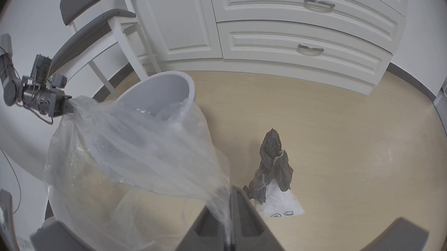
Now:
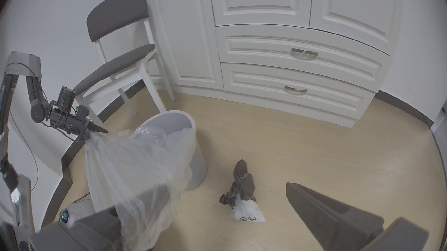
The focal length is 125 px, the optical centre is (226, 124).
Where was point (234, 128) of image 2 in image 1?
[241, 100]
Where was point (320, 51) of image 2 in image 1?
[336, 3]
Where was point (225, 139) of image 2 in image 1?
[232, 114]
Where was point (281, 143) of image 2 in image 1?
[302, 112]
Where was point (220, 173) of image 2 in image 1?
[232, 157]
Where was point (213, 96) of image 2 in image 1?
[209, 68]
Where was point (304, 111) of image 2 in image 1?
[319, 76]
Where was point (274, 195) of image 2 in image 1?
[307, 176]
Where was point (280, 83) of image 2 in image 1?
[291, 41]
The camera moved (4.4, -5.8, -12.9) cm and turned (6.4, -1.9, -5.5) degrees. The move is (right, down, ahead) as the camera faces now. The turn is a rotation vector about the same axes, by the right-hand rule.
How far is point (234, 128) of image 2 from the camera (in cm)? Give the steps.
Match in image 1: (241, 100)
Lens distortion: small
With the camera's turn undone = (241, 100) rotated by (-6.4, 1.9, 5.5) degrees = (247, 116)
Parallax in x = 247 - 234 = 13 px
Pixels from centre = 247 - 226 = 21 px
Depth = (focal length * move right - pixels from centre * move ahead) / parallax = (125 * 4.4 - 21 * (-12.9)) / 13 = (550 - (-270.9)) / 13 = 820.9 / 13 = 63.1 cm
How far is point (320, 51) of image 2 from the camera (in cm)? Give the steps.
Match in image 1: (336, 3)
Lens distortion: too large to triangulate
Depth by eye ≈ 37.3 cm
